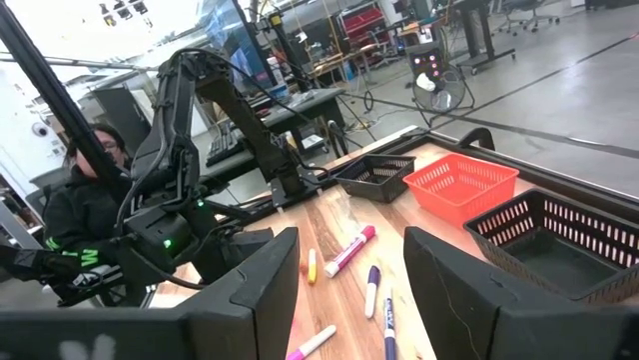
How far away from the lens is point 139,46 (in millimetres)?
4223

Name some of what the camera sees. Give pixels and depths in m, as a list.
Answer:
- person (90,200): 1.223 m

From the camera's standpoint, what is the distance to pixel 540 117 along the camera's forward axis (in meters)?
2.634

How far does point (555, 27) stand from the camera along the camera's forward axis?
4.807m

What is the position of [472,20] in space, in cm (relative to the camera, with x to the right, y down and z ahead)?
(194.9, -206.4, 412.2)

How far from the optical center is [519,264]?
329mm

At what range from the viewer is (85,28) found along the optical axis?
151.62 inches

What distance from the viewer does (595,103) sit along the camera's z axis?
97.84 inches

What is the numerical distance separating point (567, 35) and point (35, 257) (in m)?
5.689

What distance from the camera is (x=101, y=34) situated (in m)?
3.976

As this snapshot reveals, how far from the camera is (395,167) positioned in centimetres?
70.7

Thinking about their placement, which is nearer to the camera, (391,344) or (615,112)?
(391,344)

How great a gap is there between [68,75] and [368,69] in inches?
151.01

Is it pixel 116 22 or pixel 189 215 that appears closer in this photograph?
pixel 189 215

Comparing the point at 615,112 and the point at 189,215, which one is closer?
the point at 189,215

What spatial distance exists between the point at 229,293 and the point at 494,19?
18.859 feet

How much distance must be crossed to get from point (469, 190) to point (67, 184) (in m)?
1.409

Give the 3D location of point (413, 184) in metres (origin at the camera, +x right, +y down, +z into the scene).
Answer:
(0.158, 0.004, 0.550)
